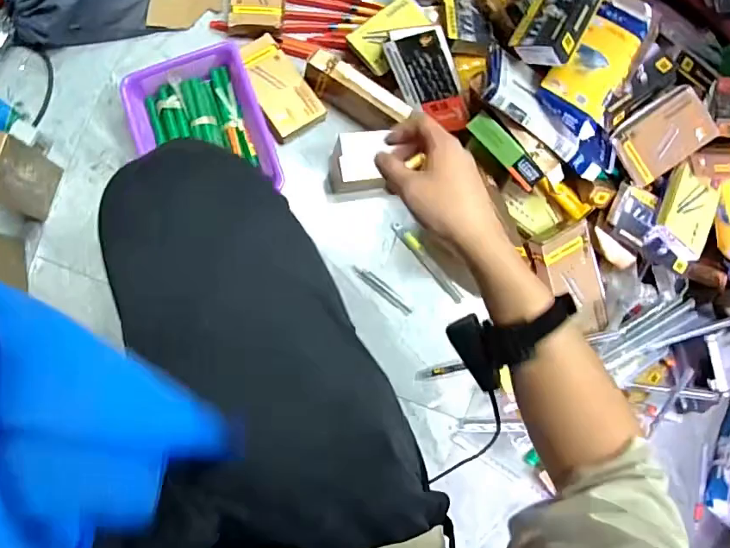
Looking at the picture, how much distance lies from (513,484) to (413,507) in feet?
1.934

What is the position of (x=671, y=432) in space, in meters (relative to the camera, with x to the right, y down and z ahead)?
(0.697, 0.320, 1.004)

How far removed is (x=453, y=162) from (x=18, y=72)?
0.829 m

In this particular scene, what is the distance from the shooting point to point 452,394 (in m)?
0.895

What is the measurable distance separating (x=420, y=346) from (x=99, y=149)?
2.105ft

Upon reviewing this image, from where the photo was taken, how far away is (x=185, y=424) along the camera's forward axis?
0.784 feet

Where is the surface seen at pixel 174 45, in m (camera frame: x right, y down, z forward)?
(-0.319, -0.415, 0.839)

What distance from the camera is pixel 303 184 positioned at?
2.907ft

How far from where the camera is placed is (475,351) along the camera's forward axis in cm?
45.8

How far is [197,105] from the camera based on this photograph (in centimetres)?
80.8

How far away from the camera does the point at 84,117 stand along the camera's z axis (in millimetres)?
804

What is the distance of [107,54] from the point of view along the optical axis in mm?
813

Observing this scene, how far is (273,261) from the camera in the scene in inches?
13.87

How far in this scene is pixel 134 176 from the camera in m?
0.364

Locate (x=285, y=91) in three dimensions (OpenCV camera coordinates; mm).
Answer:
(-120, -302, 832)
